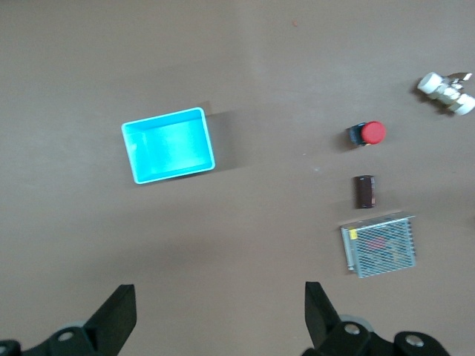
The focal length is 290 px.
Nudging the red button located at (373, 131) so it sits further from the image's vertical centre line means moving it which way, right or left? Right.
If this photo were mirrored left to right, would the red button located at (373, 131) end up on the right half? No.
